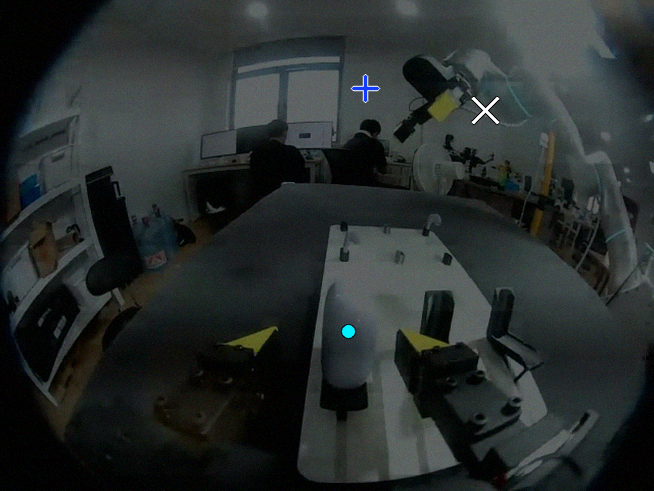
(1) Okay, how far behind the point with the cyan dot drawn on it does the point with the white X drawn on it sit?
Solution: Approx. 1.82 metres
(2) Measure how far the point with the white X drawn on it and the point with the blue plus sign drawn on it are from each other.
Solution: Approx. 1.68 metres
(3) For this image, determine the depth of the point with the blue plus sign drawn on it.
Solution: Approx. 2.17 metres
